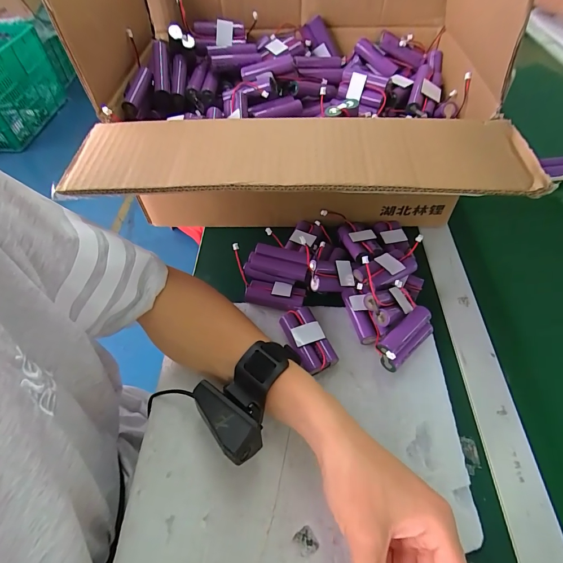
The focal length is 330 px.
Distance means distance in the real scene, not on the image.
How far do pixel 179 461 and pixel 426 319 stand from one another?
0.266 metres

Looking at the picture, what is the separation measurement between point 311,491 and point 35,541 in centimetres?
18.9

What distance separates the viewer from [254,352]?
27.5 centimetres

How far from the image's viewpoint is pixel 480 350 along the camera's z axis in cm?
35.4

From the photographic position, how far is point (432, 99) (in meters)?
0.424

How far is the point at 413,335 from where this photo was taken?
32.0 centimetres

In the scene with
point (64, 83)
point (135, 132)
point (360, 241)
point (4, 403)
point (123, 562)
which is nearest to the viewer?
point (4, 403)

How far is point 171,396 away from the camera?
314 millimetres

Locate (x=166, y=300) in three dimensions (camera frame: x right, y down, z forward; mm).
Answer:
(-107, 18, 306)

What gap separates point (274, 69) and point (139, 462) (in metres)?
0.454

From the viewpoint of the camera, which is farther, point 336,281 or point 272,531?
point 336,281

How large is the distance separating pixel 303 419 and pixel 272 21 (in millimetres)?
515

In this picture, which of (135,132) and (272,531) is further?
(135,132)

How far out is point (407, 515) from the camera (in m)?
0.201

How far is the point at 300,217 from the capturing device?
0.433 m

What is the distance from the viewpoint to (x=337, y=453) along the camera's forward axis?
0.734 ft

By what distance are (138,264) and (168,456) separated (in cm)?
17.1

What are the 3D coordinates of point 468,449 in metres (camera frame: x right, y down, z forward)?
(0.168, 0.151, 0.295)

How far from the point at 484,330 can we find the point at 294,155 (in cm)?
28.2

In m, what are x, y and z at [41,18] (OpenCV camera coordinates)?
(-1.337, -1.462, 1.832)

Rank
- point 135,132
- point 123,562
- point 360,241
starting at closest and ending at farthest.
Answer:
point 123,562 → point 135,132 → point 360,241

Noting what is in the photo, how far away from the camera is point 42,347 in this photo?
0.243 metres

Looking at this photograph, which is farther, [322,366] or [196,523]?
[322,366]
